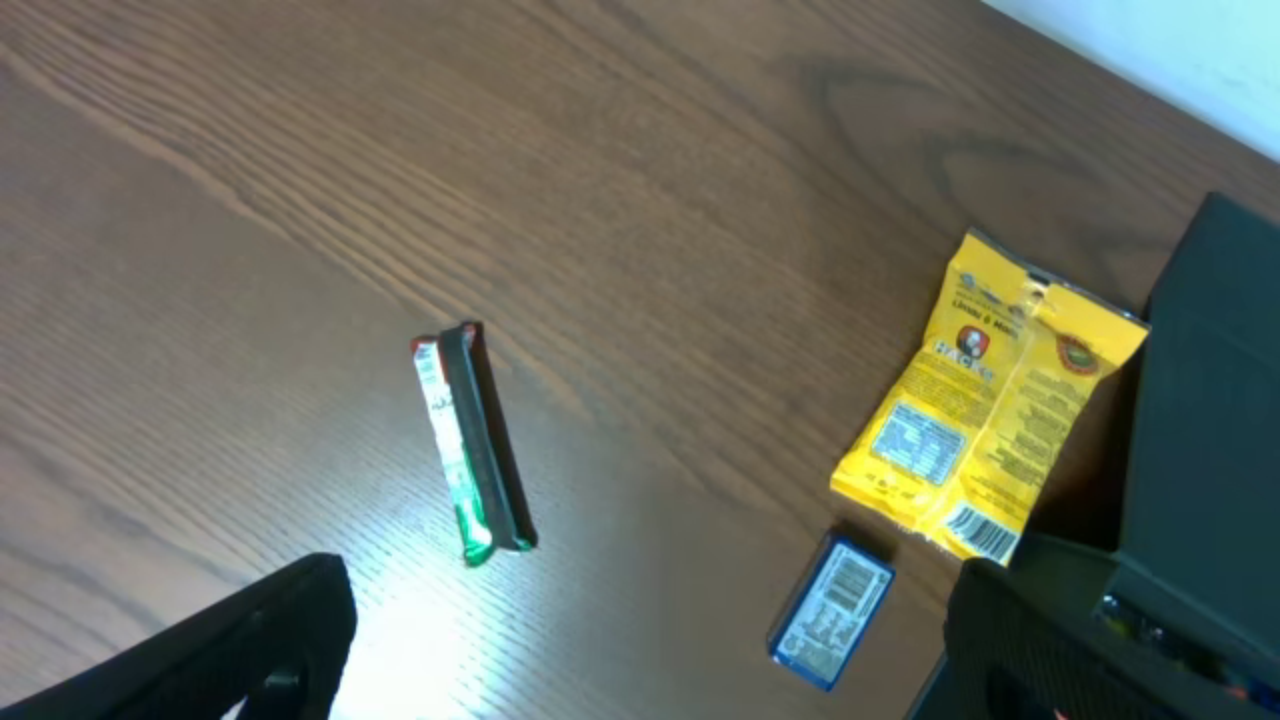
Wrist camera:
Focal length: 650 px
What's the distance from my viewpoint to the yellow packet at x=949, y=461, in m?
0.36

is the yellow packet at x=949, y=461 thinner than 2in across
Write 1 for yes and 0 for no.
0

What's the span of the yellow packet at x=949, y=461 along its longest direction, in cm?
16

